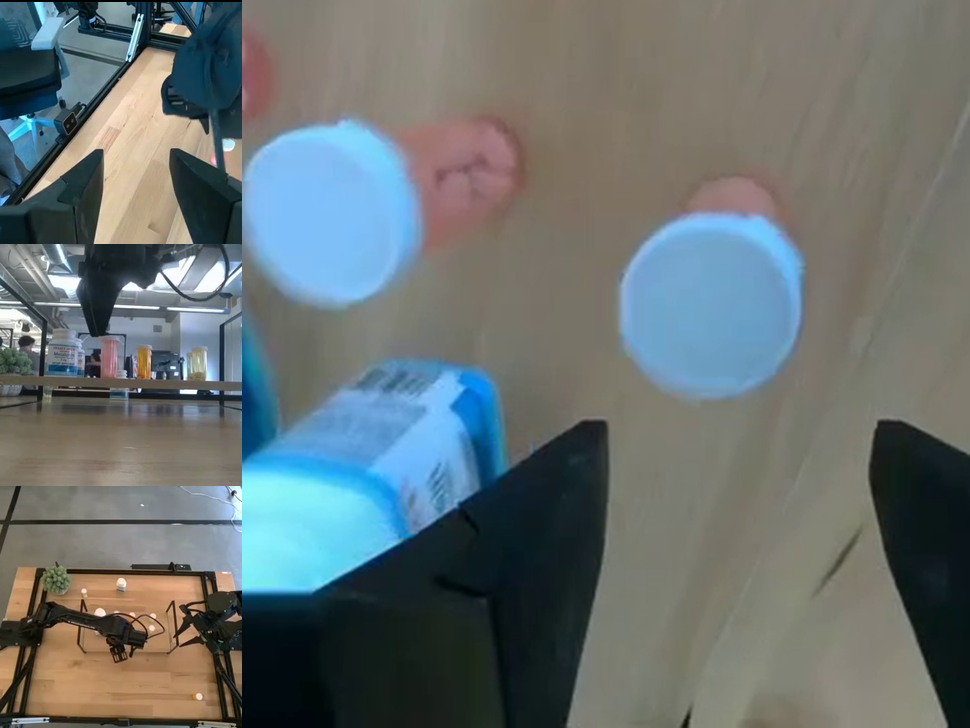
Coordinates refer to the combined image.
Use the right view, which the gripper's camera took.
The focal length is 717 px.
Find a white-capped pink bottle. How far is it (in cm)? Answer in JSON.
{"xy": [710, 303], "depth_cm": 10.5}
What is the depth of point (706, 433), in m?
0.183
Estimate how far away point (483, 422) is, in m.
0.177
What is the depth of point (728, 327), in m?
0.105
